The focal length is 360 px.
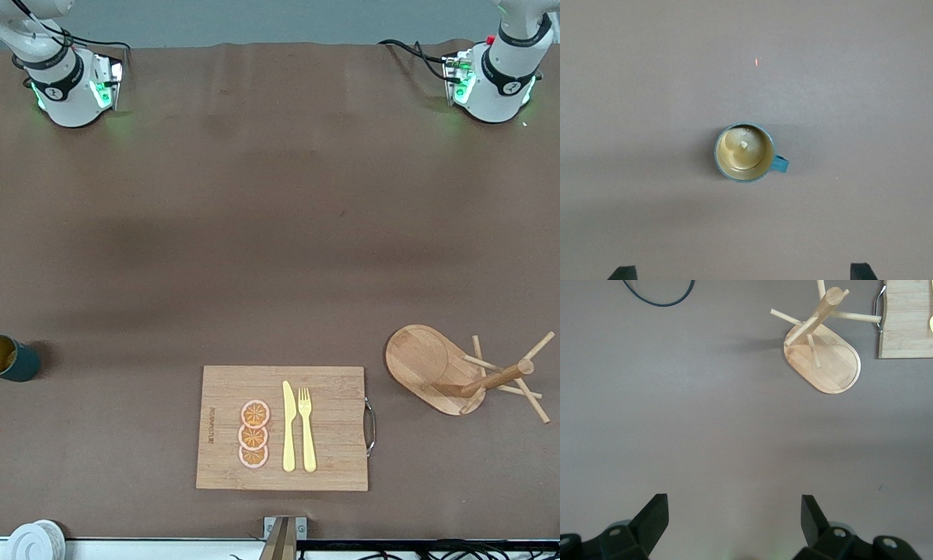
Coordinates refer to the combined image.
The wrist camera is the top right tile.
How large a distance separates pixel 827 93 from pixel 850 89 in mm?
39

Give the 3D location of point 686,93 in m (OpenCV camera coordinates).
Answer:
(-0.094, -0.073, 0.575)

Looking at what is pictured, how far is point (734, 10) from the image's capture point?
1.864 ft

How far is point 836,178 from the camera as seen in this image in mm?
588

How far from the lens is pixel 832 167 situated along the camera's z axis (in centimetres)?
58.7

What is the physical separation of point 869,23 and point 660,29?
0.333m

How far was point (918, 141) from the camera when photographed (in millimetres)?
587

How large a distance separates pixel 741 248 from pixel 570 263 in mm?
271

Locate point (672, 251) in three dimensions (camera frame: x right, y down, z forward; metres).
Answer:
(-0.119, 0.180, 0.589)

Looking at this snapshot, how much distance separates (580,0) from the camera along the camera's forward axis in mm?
563

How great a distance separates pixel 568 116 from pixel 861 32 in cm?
48.1

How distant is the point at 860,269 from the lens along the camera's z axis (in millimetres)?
138

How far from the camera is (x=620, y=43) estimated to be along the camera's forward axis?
0.568 metres

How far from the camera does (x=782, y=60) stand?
0.575 metres

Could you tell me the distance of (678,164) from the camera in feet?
1.906

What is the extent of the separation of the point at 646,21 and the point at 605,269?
0.397 m

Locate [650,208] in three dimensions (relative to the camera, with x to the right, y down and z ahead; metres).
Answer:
(-0.153, 0.109, 0.584)

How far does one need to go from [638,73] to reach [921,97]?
0.459 m
